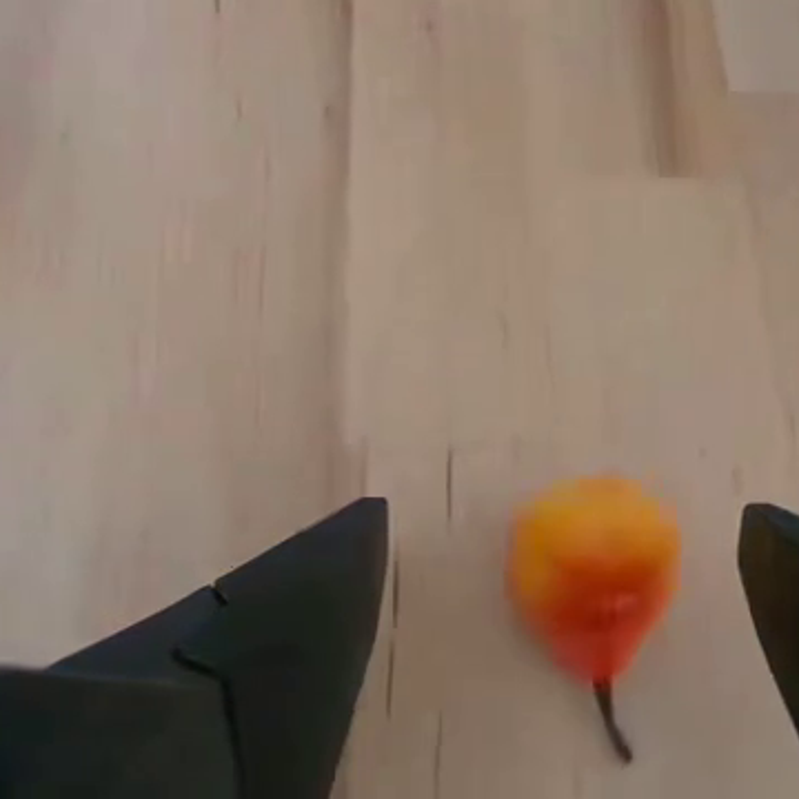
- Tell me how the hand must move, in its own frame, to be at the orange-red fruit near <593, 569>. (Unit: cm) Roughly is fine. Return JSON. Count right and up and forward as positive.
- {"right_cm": 0, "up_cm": -1, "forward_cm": 0}
